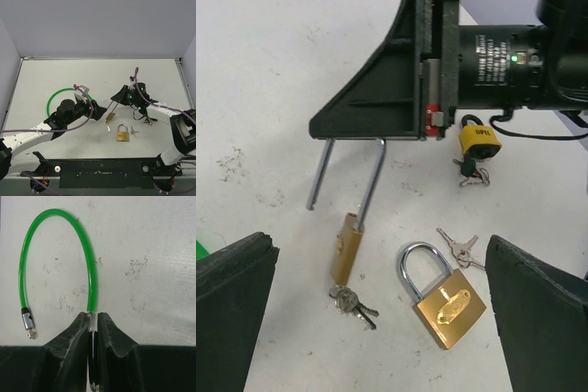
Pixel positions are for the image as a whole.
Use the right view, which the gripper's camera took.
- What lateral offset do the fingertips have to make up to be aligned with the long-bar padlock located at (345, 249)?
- left by 1.3 inches
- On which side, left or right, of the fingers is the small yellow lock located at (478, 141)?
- right
